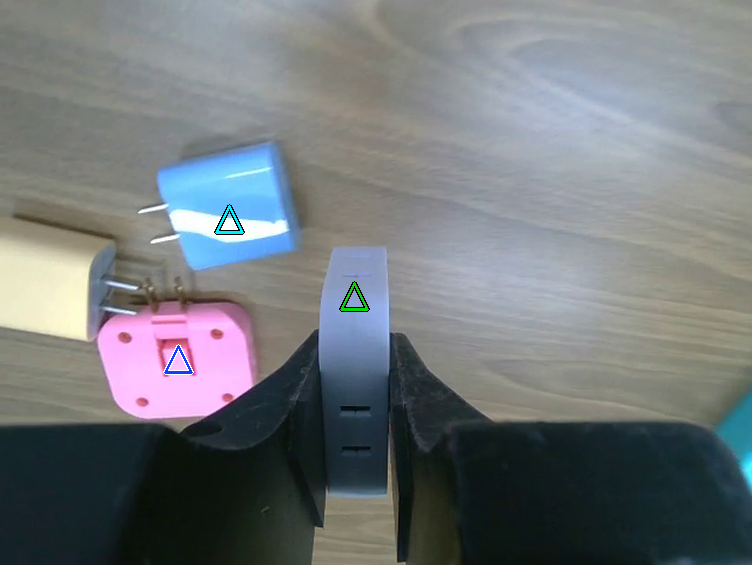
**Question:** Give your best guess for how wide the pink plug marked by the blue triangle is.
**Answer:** 3 in

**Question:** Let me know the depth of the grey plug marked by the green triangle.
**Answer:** 4 in

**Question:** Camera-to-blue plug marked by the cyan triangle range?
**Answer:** 7 in

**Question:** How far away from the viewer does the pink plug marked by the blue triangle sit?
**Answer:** 8 in

